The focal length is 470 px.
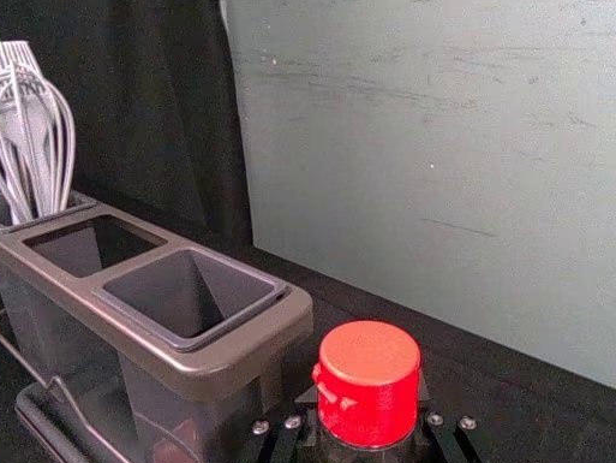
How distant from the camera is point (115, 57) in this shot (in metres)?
0.835

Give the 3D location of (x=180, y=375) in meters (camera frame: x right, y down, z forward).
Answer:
(-0.039, 0.045, 0.150)

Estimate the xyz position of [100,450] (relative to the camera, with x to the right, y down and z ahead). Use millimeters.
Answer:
(-129, 136, 304)

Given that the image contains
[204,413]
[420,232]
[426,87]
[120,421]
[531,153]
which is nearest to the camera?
[204,413]

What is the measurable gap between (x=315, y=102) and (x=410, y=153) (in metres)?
0.198

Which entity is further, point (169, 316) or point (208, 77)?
point (208, 77)

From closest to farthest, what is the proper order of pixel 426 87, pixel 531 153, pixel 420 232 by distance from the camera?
pixel 531 153, pixel 426 87, pixel 420 232

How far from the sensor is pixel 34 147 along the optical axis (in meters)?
0.275

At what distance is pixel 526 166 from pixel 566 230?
10.1 centimetres

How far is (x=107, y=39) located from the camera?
0.816 metres

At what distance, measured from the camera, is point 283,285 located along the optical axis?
0.189 metres

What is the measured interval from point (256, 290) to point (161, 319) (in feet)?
0.169

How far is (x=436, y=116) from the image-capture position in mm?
683

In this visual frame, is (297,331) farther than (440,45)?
No

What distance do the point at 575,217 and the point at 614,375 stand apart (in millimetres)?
241

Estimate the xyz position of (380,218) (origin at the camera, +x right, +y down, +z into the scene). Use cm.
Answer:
(12.6, -2.3, 81.9)

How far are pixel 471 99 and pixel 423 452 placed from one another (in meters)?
0.595

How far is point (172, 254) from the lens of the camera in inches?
8.56

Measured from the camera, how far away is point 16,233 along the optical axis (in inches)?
9.62

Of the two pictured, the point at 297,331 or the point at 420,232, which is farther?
the point at 420,232

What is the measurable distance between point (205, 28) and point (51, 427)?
0.733 meters

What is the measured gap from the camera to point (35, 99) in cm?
25.7

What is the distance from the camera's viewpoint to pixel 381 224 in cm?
82.3
